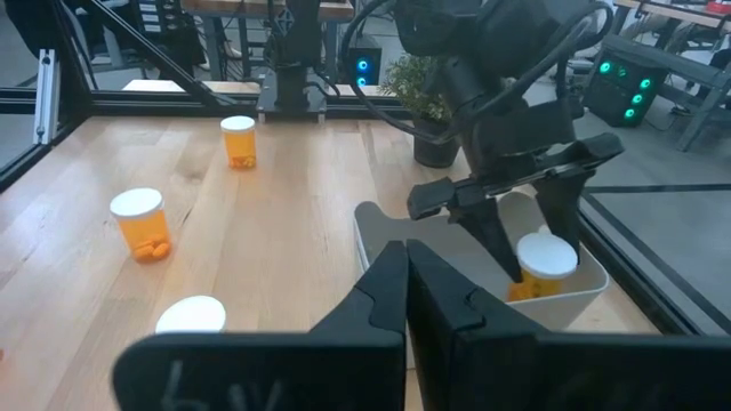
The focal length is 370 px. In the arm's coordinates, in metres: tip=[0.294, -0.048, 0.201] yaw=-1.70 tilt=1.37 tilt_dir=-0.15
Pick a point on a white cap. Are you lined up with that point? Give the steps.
White cap: pixel (546, 255)
Spot straight below the gripper: below the image
Offset right in the image ≈ 0.150 m
Offset up in the image ≈ 0.153 m
Image right, in the arm's axes = (cos(yaw), sin(yaw)) = (cos(-1.70), sin(-1.70)) = (-0.129, -0.992)
Image up, in the arm's axes = (-sin(yaw), cos(yaw)) = (0.992, -0.129)
Move = offset right × image right + offset up × image up = 0.150 × (-0.129, -0.992) + 0.153 × (0.992, -0.129) = (0.132, -0.169) m
New position = tip + move = (0.294, -0.048) + (0.132, -0.169) = (0.426, -0.217) m
Length of the move = √(0.132² + (-0.169)²) = 0.214 m
Lined up (within 0.02 m)? 0.214 ≥ 0.02, so no
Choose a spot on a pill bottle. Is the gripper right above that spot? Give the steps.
Pill bottle: pixel (135, 206)
Spot straight below the gripper: below the image
Offset right in the image ≈ -0.219 m
Offset up in the image ≈ 0.215 m
Image right, in the arm's axes = (cos(yaw), sin(yaw)) = (cos(-1.70), sin(-1.70)) = (-0.129, -0.992)
Image up, in the arm's axes = (-sin(yaw), cos(yaw)) = (0.992, -0.129)
Move = offset right × image right + offset up × image up = -0.219 × (-0.129, -0.992) + 0.215 × (0.992, -0.129) = (0.242, 0.190) m
New position = tip + move = (0.294, -0.048) + (0.242, 0.190) = (0.536, 0.142) m
Length of the move = √(0.242² + 0.190²) = 0.308 m
Lined up (within 0.02 m)? 0.308 ≥ 0.02, so no
